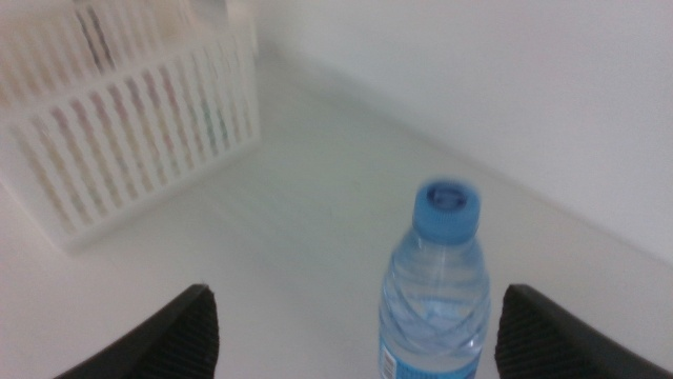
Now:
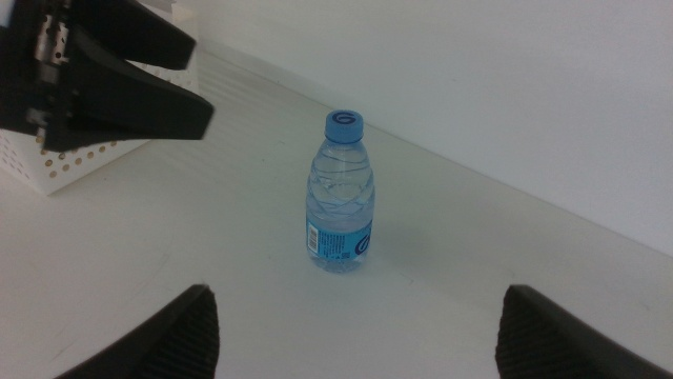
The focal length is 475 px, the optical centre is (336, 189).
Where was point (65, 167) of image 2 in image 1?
[85, 216]
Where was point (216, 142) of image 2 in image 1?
[274, 182]
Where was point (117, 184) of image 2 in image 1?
[147, 237]
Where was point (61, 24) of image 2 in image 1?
moved
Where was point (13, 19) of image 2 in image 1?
moved
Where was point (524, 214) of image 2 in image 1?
out of view
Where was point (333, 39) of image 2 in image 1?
[433, 49]
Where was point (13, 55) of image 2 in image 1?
moved
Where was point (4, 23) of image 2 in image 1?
moved
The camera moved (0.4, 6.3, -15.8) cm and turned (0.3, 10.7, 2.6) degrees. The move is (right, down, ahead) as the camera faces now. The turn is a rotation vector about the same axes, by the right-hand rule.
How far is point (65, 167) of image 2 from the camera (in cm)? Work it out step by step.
Same point in image 1: (85, 216)
Lens distortion: small
Corrected for the turn = (85, 216) rotated by (-0.3, -10.7, -2.6) degrees = (-41, 237)
Shift in x = -41 - 65 = -106 px
Pixels from centre = -41 - 336 = -377 px
Depth = (focal length · move right - pixels from centre · move ahead) / shift = (475 · 0.4 - (-377) · (-15.8)) / (-106) = (190 - 5956.6) / (-106) = -5766.6 / (-106) = 54.4 cm
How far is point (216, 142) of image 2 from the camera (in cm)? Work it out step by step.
Same point in image 1: (274, 182)
Lens distortion: small
Corrected for the turn = (274, 182) rotated by (-0.3, -10.7, -2.6) degrees = (180, 189)
Shift in y = 189 - 142 = 47 px
Pixels from centre = 189 - 189 = 0 px
Depth = (focal length · move down - pixels from centre · move ahead) / shift = (475 · 6.3 - 0 · (-15.8)) / 47 = (2992.5 - 0) / 47 = 2992.5 / 47 = 63.7 cm
